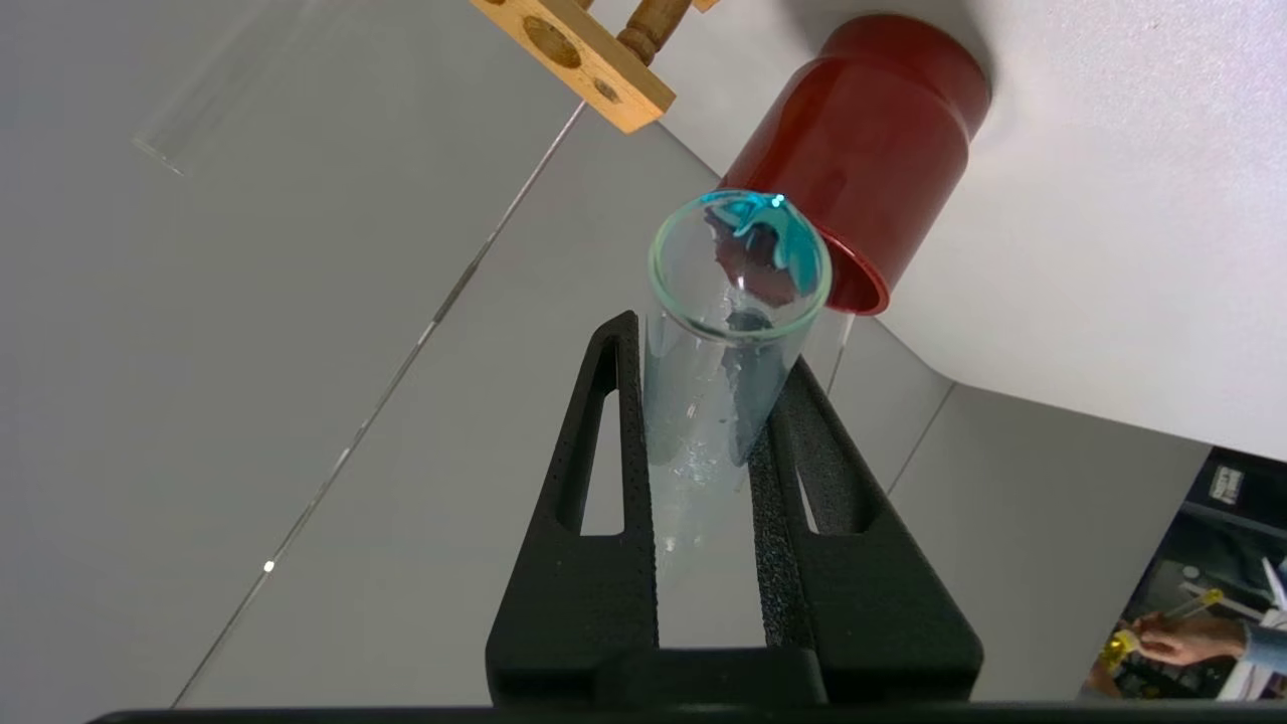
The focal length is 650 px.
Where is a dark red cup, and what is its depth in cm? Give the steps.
Pixel: (869, 127)
Opposite edges: (779, 96), (941, 206)
Size in the image = √((941 − 779)² + (206 − 96)²) = 196 px
Actual size ≈ 7.3 cm
Distance from the camera = focal length × actual size / size in the image = 650 × 7.3 / 196 = 24.2 cm
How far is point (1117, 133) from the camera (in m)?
0.230
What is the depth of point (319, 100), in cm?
37.0
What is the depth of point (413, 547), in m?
0.438
